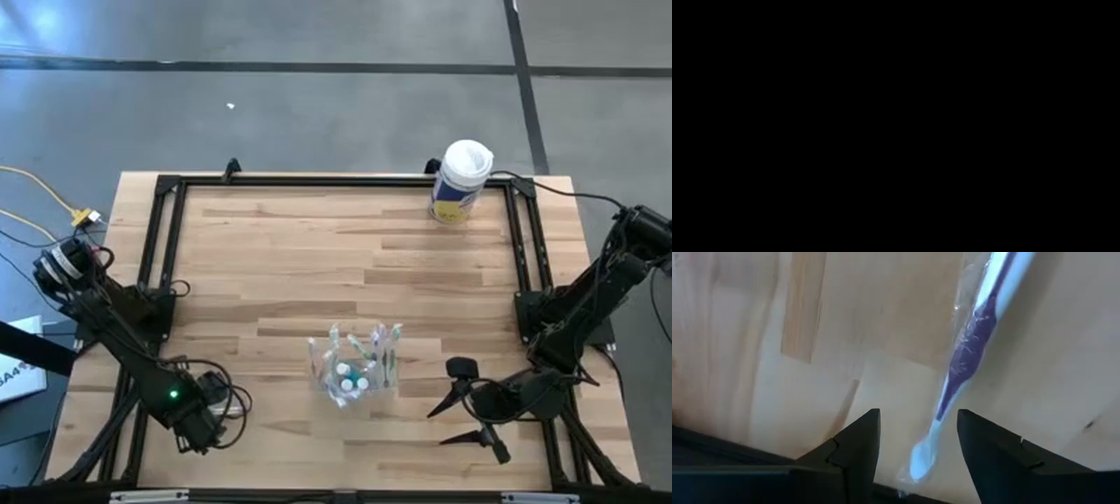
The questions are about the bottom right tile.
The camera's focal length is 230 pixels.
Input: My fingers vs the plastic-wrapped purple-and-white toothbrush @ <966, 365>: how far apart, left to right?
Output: right: 2.1 centimetres
